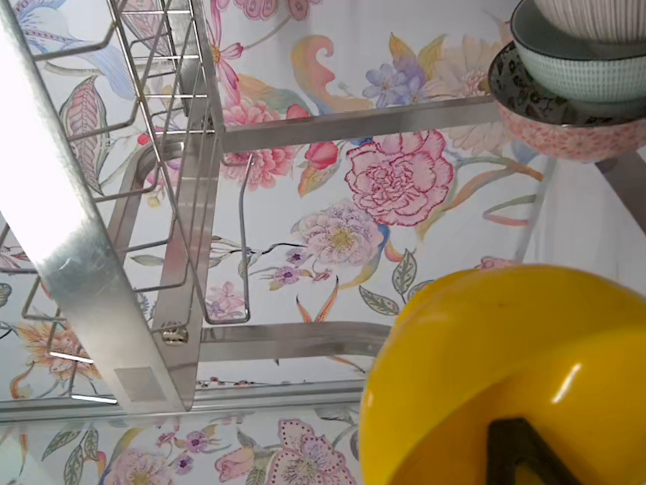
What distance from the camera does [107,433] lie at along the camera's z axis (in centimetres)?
91.3

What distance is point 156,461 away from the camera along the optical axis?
0.878 meters

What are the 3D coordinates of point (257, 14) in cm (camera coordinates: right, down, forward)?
(-6.8, -21.2, 49.6)

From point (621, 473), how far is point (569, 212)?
40.1 cm

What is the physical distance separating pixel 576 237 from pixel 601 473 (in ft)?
1.275

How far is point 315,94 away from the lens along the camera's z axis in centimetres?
56.3

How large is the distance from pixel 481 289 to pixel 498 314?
0.44 inches

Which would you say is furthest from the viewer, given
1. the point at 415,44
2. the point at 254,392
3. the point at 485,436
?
the point at 254,392

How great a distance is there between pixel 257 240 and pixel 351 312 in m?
0.211

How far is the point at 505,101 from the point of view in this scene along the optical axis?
0.338 meters

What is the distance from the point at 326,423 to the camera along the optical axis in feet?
3.040

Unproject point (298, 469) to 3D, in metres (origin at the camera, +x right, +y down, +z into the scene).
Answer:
(-0.048, 0.363, 0.874)

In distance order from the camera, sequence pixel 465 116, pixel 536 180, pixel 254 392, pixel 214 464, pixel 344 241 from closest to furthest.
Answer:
pixel 465 116 < pixel 536 180 < pixel 344 241 < pixel 214 464 < pixel 254 392

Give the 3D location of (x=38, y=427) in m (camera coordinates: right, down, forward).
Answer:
(-0.545, 0.330, 0.918)

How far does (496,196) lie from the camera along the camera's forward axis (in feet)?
2.200

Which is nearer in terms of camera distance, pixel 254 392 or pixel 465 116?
pixel 465 116

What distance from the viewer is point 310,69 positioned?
0.540m

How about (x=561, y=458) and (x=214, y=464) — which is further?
(x=214, y=464)

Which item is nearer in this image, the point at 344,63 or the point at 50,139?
the point at 50,139

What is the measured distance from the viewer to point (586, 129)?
30.4 cm

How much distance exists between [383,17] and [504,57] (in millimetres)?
179

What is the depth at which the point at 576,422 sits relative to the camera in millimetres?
199

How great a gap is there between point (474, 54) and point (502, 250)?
28.7 cm
